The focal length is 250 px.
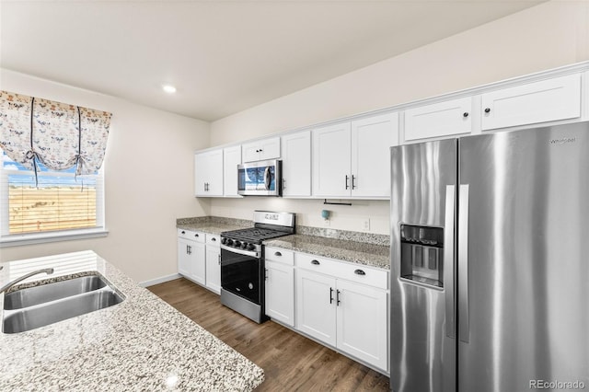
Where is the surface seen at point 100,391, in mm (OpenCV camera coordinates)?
(-538, 543, 697)

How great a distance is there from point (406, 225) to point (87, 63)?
337cm

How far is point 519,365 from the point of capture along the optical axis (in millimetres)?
1325

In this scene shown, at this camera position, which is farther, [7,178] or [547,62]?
[7,178]

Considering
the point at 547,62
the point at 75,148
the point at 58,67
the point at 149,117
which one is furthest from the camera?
the point at 149,117

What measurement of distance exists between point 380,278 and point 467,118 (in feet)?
4.35

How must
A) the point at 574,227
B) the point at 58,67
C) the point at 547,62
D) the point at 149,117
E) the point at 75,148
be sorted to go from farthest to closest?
the point at 149,117, the point at 75,148, the point at 58,67, the point at 547,62, the point at 574,227

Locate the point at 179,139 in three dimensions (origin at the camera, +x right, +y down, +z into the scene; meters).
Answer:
(-1.95, -0.96, 4.25)

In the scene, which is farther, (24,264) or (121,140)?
(121,140)

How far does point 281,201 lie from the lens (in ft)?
11.5

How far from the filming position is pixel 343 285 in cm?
215

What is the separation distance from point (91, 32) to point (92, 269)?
1.89 metres

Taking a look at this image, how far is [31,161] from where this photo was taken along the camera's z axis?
2.83m

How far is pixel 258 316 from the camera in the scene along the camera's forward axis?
2.80 m

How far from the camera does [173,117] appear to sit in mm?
4168

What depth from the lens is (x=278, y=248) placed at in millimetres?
2641

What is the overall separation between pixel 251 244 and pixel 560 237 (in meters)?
2.42

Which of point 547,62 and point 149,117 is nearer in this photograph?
point 547,62

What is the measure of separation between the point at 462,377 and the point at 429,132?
163 centimetres

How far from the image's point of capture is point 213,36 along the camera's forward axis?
212 centimetres

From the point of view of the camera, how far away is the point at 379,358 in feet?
6.39

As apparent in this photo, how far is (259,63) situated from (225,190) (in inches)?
76.0

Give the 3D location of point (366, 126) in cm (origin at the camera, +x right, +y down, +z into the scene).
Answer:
(66, -63, 229)
